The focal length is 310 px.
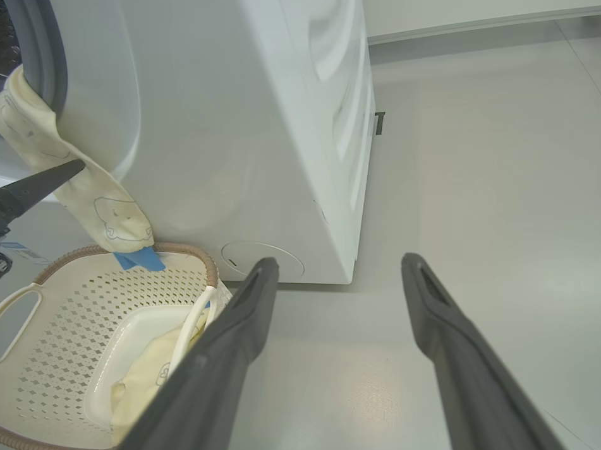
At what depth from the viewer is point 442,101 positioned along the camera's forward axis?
23.90 inches

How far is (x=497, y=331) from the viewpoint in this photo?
1.123 feet

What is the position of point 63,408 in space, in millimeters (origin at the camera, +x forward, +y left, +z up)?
(444, 317, -246)

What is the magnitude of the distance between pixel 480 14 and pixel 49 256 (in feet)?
2.981

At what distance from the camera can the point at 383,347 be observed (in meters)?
0.378

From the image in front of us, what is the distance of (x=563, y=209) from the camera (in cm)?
40.0

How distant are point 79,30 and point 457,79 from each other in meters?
0.665

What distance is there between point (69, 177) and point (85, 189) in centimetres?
2.3

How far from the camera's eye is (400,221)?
47.7 centimetres

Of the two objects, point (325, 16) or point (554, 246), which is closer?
point (325, 16)

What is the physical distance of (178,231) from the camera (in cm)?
38.6

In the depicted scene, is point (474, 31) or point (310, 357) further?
point (474, 31)

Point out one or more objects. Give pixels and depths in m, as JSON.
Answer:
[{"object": "grey gasket", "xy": [50, 68], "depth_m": 0.254}, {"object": "basket", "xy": [62, 351], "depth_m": 0.464}, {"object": "washing machine", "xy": [240, 124], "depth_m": 0.231}, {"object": "cream-yellow garment", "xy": [105, 213], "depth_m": 0.356}]

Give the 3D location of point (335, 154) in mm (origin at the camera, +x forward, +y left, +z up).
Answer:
(328, -37, 74)

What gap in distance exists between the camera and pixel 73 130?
1.020ft

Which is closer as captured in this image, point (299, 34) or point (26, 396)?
point (299, 34)

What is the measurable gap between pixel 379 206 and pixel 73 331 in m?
0.492

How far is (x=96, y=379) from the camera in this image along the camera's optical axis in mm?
488
